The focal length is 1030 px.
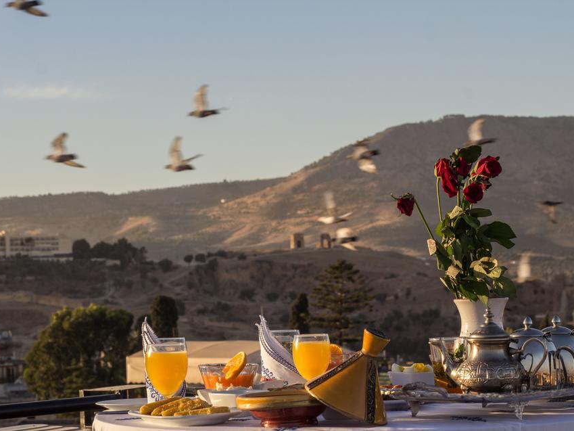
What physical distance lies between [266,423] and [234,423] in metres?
0.14

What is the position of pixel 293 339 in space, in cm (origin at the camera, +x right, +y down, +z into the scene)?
(2, 37, 304)

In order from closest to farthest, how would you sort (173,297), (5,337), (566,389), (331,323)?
(566,389) → (331,323) → (5,337) → (173,297)

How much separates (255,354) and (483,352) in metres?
24.9

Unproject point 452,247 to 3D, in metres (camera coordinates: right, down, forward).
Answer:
(0.50, 0.10, 3.08)

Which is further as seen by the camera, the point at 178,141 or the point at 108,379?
the point at 108,379

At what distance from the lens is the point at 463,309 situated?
3.15 m

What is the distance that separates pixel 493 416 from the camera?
255 cm

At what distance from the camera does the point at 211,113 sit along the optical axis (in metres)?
20.8

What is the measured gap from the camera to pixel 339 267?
43.1 m

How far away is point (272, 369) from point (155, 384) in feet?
1.25

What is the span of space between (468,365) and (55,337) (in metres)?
49.4

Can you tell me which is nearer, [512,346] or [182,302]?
[512,346]

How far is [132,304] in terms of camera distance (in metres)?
71.3

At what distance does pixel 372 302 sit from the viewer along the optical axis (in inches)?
2779

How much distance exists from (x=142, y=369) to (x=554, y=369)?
89.3ft

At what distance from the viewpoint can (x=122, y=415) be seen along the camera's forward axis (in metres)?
2.84

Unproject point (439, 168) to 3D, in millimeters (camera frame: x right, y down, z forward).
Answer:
(472, -146, 3187)

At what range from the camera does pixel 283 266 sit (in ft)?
262

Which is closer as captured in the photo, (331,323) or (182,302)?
(331,323)

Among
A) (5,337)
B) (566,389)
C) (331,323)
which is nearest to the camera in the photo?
(566,389)

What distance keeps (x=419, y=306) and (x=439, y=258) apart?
67.3 meters

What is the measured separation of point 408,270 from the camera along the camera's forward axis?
79459 millimetres
